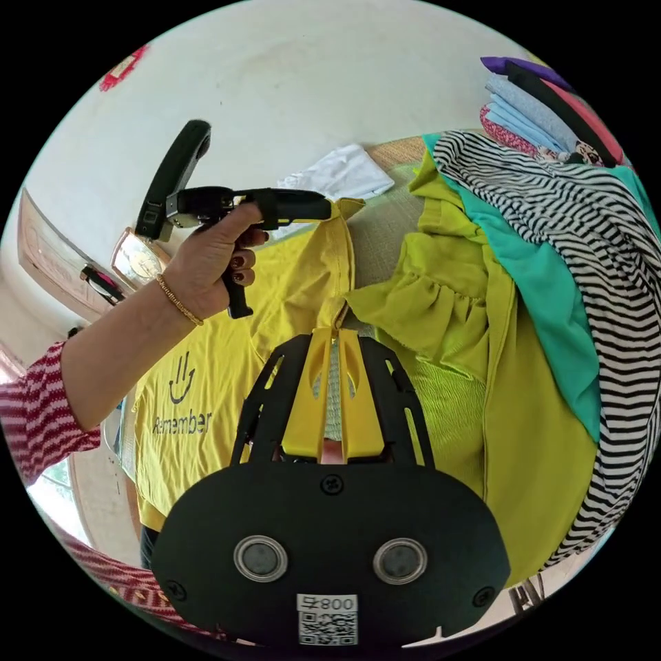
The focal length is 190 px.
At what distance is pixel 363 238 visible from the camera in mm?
314

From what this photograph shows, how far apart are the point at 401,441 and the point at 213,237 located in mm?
188

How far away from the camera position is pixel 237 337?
1.122 ft

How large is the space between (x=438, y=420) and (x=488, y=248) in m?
0.209

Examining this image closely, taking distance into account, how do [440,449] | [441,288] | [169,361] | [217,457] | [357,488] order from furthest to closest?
1. [169,361]
2. [217,457]
3. [441,288]
4. [440,449]
5. [357,488]

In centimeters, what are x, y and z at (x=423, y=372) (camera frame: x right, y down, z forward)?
(9.4, 3.8, 18.6)

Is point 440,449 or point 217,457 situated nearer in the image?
point 440,449

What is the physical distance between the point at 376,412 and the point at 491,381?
5.02 inches

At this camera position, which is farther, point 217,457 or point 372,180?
point 372,180

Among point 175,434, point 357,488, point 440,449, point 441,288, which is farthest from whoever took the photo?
point 175,434

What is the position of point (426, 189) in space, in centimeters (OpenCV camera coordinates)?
(17.3, -27.1, 27.3)

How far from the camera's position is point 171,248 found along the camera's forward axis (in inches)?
29.46

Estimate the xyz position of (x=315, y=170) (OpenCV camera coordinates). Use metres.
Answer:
(-0.062, -0.563, 0.515)

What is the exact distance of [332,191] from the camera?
1.243ft

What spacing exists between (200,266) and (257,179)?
0.750 metres

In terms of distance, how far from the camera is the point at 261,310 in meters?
0.342

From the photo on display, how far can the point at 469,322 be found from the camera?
0.550 ft

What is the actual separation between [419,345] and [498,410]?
9.3cm

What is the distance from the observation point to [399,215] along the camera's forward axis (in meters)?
0.302

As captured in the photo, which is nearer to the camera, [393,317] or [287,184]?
[393,317]

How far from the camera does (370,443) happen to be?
0.061 m

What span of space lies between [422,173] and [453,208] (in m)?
0.112

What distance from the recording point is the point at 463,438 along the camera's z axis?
0.458 ft
